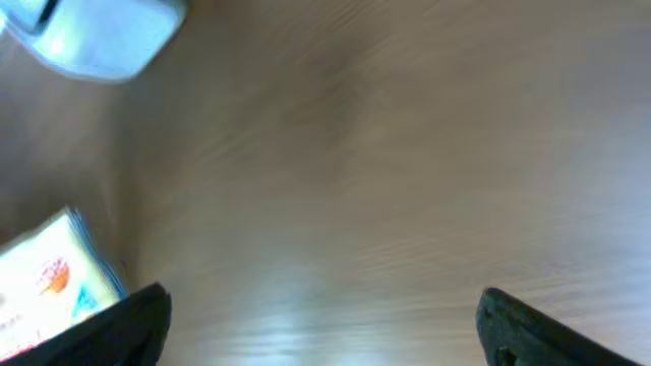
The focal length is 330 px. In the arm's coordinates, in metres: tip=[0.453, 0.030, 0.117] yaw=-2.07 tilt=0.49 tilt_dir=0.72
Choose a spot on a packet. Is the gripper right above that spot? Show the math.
Packet: pixel (51, 275)
Going straight down, the gripper lands at: (415, 192)
Gap right in the image ≈ -0.317 m
Gap up in the image ≈ -0.108 m
Image right, in the arm's axes = (cos(yaw), sin(yaw)) = (cos(-2.07), sin(-2.07)) = (-0.479, -0.878)
Image up, in the arm's axes = (-sin(yaw), cos(yaw)) = (0.878, -0.479)
Move = gap right × image right + gap up × image up = -0.317 × (-0.479, -0.878) + (-0.108) × (0.878, -0.479) = (0.057, 0.330) m
New position = tip + move = (0.453, 0.030) + (0.057, 0.330) = (0.510, 0.360) m
Length of the move = √(0.057² + 0.330²) = 0.335 m
Lined up (within 0.02 m)? 0.335 ≥ 0.02, so no
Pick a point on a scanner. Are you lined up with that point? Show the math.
Scanner: pixel (97, 36)
Going straight down, the gripper lands at: (415, 192)
Gap right in the image ≈ -0.213 m
Gap up in the image ≈ 0.097 m
Image right, in the arm's axes = (cos(yaw), sin(yaw)) = (cos(-2.07), sin(-2.07)) = (-0.479, -0.878)
Image up, in the arm's axes = (-sin(yaw), cos(yaw)) = (0.878, -0.479)
Move = gap right × image right + gap up × image up = -0.213 × (-0.479, -0.878) + 0.097 × (0.878, -0.479) = (0.187, 0.141) m
New position = tip + move = (0.453, 0.030) + (0.187, 0.141) = (0.640, 0.171) m
Length of the move = √(0.187² + 0.141²) = 0.234 m
Lined up (within 0.02 m)? 0.234 ≥ 0.02, so no
